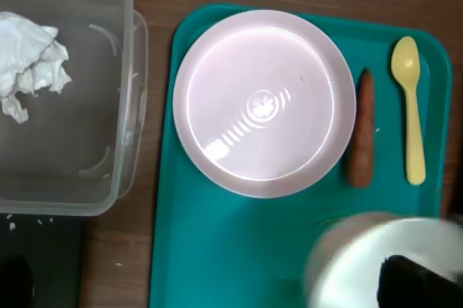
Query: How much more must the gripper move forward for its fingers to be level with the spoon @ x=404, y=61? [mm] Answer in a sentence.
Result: The remaining forward travel before the fingers are even with the spoon @ x=404, y=61 is 315 mm.
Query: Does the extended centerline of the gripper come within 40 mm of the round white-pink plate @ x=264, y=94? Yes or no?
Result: No.
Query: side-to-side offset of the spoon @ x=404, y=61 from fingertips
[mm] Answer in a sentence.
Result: Centering the tool tip on the spoon @ x=404, y=61 calls for a sideways translation of 210 mm right.
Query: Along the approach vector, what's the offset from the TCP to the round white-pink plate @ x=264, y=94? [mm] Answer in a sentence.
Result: The forward distance from the fingertips along the gripper's pointing direction to the round white-pink plate @ x=264, y=94 is 293 mm.
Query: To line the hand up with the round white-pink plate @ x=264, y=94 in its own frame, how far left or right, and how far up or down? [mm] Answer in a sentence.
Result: To center the round white-pink plate @ x=264, y=94 on the tool axis, the gripper moves 60 mm right and 53 mm down.
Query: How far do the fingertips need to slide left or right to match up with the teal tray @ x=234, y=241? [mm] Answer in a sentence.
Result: Laterally, the teal tray @ x=234, y=241 lies away from the gripper tips by 29 mm right.
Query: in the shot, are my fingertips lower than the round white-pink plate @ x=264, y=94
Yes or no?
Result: Yes.
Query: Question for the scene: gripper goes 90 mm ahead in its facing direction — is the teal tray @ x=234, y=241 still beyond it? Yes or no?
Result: Yes.
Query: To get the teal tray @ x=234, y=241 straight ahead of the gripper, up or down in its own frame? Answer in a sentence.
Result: In the gripper frame, pointing straight at the teal tray @ x=234, y=241 requires the gripper to move down.
